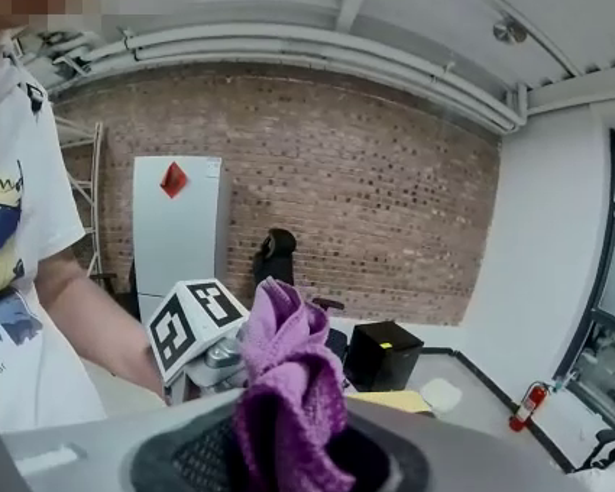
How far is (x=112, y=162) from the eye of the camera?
153.5cm

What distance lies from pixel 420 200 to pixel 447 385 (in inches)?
60.52

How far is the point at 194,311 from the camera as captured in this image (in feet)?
0.481

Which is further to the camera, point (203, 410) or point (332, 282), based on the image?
point (332, 282)

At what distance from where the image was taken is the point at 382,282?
2.012 meters

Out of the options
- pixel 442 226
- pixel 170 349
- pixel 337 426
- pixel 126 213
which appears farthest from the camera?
pixel 442 226

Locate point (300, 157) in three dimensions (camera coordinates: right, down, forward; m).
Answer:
(-0.051, -0.727, 1.761)

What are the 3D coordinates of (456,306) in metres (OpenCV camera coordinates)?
(1.691, 0.613, 2.161)

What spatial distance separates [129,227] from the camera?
5.370 feet

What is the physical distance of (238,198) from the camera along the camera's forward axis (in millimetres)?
1744

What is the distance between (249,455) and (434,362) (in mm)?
2658

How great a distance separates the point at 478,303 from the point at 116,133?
3980mm

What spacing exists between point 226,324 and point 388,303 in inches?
84.24

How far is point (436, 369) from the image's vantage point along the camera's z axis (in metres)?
1.857

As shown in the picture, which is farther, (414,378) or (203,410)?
(414,378)

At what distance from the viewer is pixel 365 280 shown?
6.517 ft

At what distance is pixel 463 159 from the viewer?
192.8 cm

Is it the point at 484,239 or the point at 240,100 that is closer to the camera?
the point at 240,100

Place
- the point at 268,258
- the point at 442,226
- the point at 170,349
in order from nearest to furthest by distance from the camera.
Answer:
the point at 170,349, the point at 268,258, the point at 442,226

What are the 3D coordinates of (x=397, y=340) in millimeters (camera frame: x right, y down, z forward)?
(677, 677, 1459)

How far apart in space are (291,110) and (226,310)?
1.915 meters

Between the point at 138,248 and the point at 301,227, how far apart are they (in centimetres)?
122.7

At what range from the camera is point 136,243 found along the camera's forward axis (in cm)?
109.0
